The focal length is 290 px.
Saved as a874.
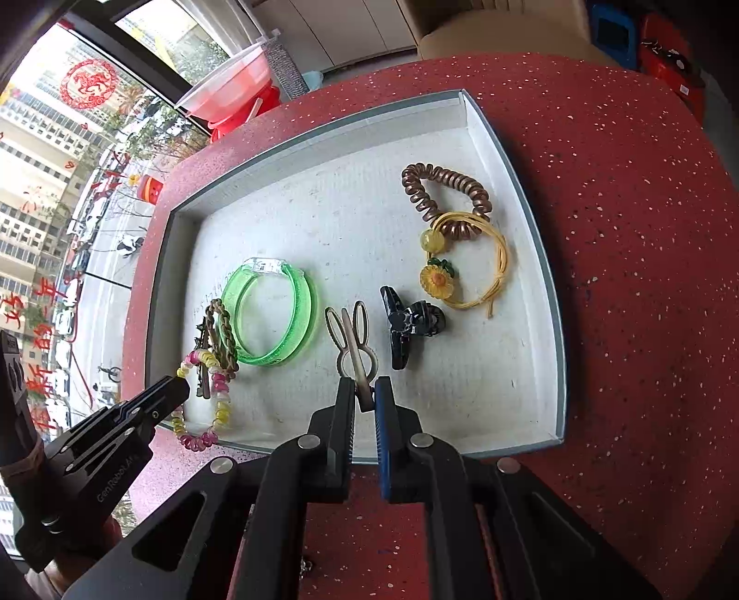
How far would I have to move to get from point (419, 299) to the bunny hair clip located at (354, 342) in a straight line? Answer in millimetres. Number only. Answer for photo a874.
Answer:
44
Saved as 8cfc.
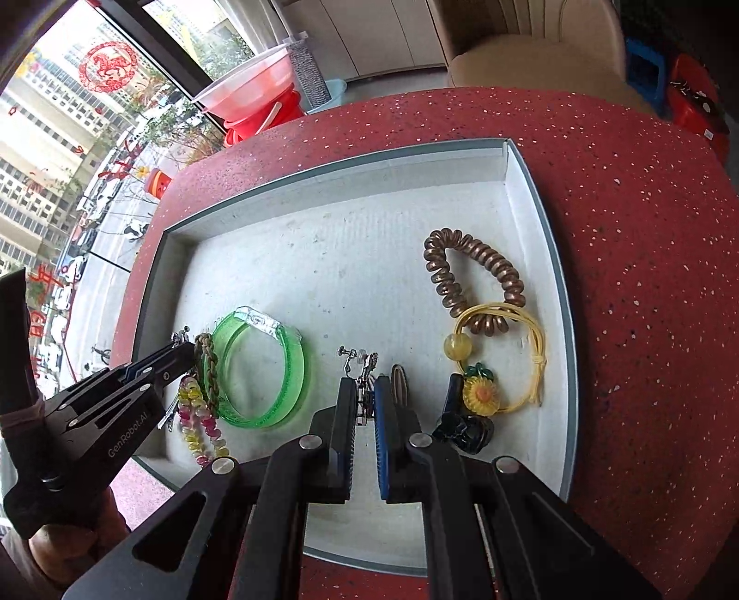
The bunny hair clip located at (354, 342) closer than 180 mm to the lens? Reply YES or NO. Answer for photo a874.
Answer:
YES
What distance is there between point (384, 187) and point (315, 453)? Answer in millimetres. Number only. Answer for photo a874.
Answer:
166
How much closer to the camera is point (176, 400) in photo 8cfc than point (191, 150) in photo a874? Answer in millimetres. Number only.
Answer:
1910
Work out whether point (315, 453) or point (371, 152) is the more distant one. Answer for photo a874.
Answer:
point (371, 152)
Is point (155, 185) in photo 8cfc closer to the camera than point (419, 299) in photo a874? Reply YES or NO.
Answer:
NO
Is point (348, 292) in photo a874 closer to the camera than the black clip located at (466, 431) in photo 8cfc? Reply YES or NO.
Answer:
NO
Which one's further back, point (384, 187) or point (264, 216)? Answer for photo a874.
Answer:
point (264, 216)
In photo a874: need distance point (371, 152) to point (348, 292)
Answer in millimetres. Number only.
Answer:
113
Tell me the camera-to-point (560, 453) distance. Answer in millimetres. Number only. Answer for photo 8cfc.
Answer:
83
